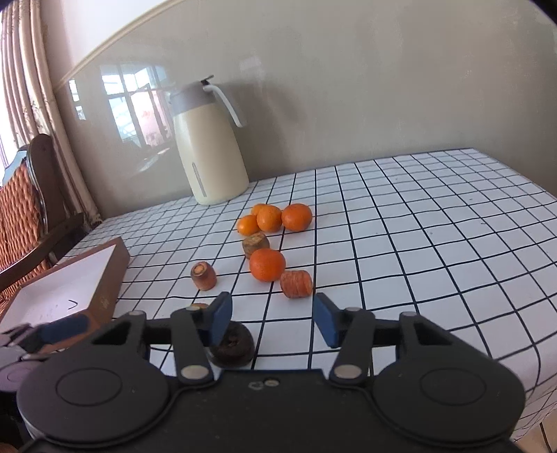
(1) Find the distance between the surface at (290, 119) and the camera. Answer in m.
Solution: 0.571 m
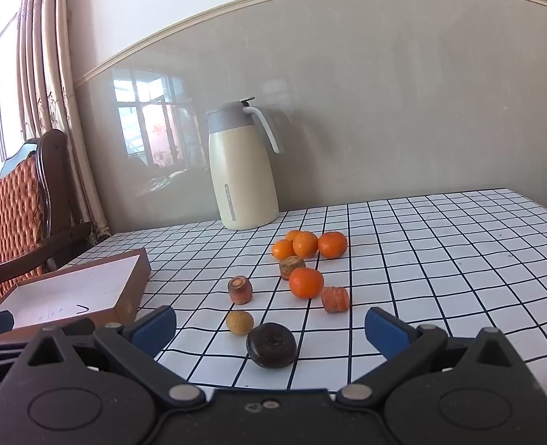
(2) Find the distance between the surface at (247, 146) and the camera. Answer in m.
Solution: 0.583 m
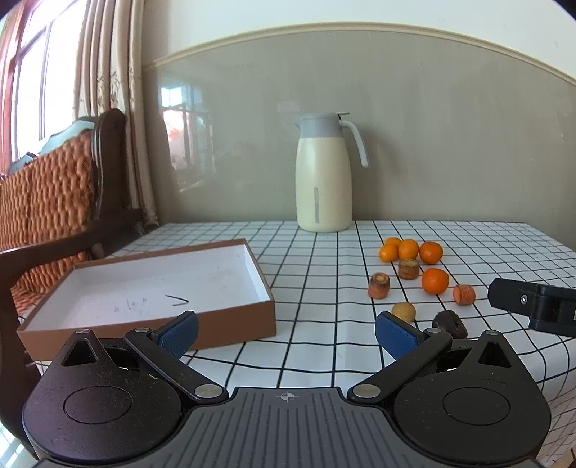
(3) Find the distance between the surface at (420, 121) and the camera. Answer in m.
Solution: 0.596 m
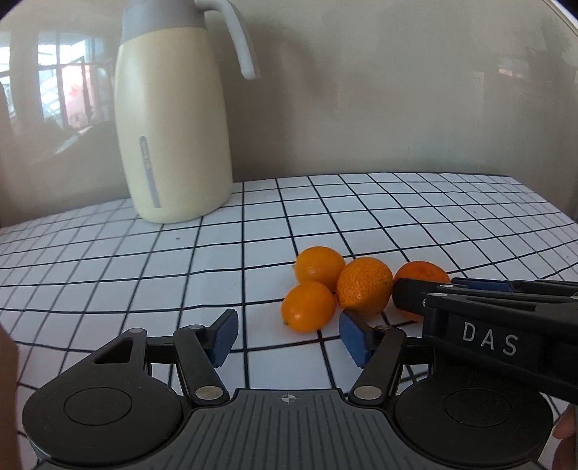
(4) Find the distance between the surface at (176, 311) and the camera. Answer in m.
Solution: 0.180 m
